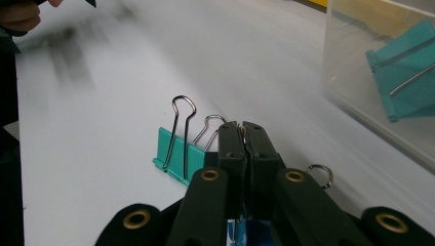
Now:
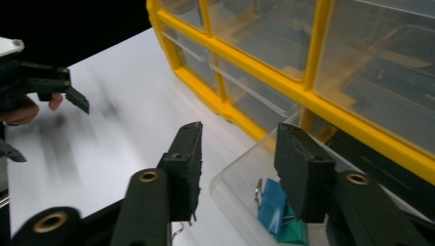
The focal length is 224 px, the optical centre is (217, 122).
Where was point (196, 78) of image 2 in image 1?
out of view
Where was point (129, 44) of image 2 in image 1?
out of view
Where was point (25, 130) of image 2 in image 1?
[33, 46]
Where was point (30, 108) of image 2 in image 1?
[27, 5]
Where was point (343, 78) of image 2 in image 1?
out of view
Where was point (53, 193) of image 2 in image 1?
[64, 100]
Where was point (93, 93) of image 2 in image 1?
[106, 1]
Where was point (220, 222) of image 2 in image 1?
[283, 113]
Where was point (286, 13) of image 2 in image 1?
out of view
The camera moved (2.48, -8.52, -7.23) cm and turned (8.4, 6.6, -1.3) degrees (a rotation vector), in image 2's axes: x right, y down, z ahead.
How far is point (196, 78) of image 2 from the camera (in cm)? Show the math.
In image 1: out of view, so can't triangulate
Depth ≈ 34.7 cm
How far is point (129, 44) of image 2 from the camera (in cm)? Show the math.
In image 1: out of view, so can't triangulate
Depth ≈ 50.8 cm
